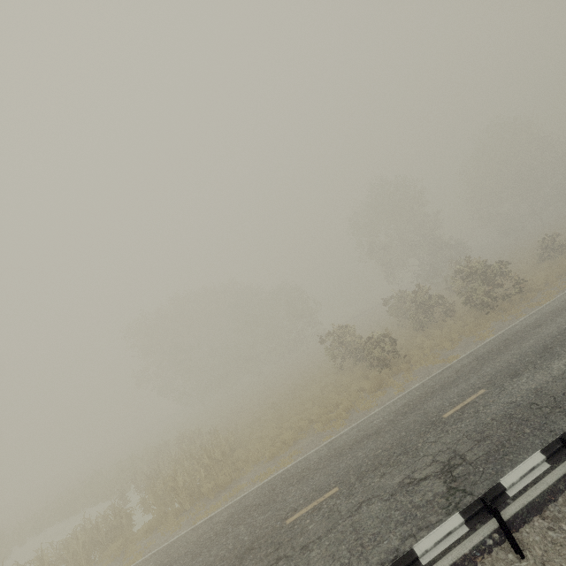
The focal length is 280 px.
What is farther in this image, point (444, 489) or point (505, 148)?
point (505, 148)

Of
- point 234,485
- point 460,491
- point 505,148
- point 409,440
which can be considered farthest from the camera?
point 505,148

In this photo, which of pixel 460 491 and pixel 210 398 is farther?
pixel 210 398

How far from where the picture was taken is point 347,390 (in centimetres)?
1814

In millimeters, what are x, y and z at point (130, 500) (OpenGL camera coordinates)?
(-10444, -14925, -19375)

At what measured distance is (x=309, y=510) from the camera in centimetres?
819

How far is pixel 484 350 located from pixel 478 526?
30.1 feet

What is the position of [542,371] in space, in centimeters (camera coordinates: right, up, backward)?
(817, -280, -891)

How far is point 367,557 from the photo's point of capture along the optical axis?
19.5ft

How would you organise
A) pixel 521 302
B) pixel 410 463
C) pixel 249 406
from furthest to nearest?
pixel 249 406
pixel 521 302
pixel 410 463

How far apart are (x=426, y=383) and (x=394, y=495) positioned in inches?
259

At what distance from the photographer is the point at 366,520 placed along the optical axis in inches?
269

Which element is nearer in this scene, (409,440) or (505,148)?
(409,440)

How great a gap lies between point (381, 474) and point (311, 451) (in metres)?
4.52

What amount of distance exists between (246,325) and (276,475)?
3026 cm

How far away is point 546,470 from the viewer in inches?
230

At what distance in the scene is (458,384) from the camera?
428 inches

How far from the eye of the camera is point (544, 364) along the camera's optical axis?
30.2 ft
